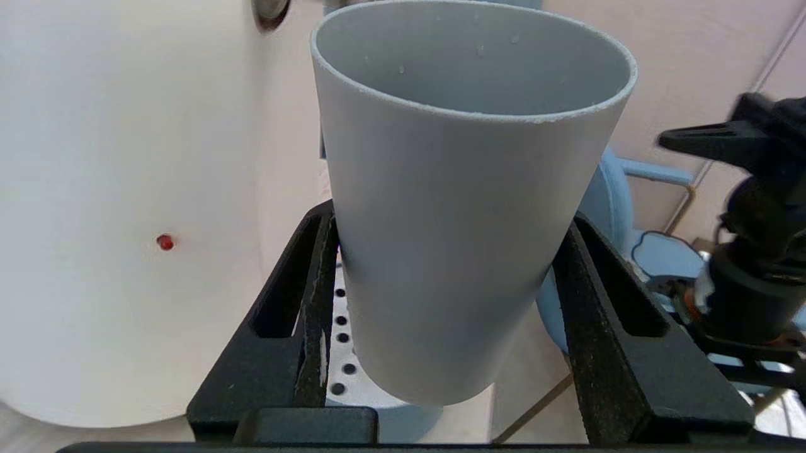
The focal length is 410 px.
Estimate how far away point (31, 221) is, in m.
0.168
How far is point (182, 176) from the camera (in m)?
0.178
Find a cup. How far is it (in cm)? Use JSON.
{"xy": [453, 207], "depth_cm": 8.7}
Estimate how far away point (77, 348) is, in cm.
21.3
